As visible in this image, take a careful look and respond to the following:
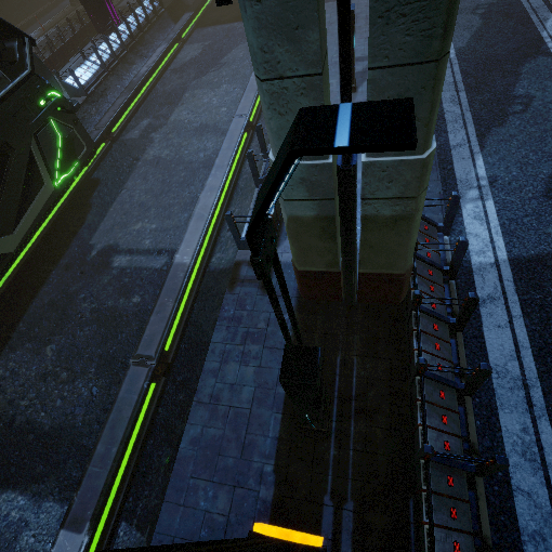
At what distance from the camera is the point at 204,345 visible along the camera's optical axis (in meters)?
8.26

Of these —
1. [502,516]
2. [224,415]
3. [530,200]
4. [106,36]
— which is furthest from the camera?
[106,36]

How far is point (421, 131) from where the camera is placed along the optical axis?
407cm

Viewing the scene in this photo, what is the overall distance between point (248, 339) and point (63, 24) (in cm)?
3035

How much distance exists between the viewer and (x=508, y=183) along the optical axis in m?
8.55

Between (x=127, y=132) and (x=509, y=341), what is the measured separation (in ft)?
54.5

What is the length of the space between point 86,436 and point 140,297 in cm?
374

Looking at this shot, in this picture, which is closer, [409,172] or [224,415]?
[409,172]

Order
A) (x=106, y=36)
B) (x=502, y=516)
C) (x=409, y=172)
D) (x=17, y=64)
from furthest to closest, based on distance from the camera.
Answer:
(x=106, y=36) → (x=17, y=64) → (x=502, y=516) → (x=409, y=172)

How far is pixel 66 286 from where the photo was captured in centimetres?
1084

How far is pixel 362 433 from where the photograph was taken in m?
5.98

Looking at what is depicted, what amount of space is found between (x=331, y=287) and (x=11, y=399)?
8644 millimetres

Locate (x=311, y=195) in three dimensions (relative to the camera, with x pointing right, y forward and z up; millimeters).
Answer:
(518, 5106, 1193)

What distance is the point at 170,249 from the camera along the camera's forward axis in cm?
1094

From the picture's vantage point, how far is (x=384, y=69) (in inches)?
141

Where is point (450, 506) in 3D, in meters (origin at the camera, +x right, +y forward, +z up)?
(2.38, 4.79, -3.13)

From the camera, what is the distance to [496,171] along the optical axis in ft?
29.0

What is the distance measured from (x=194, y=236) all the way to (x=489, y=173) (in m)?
8.04

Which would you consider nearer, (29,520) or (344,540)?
(344,540)

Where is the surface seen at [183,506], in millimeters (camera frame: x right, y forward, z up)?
(-1549, 5832, -3842)

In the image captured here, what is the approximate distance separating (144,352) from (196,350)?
1.19 metres

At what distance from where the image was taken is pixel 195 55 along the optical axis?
19.7 m

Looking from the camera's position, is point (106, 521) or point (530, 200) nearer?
point (106, 521)
